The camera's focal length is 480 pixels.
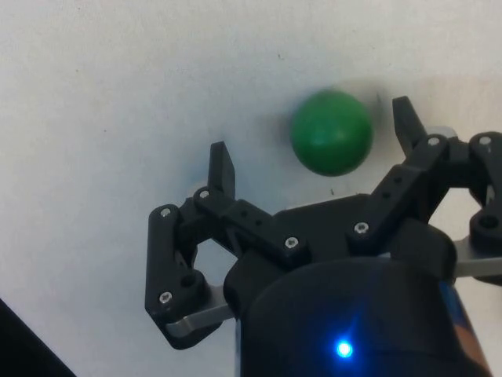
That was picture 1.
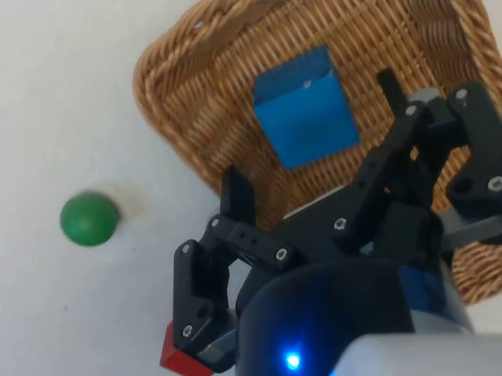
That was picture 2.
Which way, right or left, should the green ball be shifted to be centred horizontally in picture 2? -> right
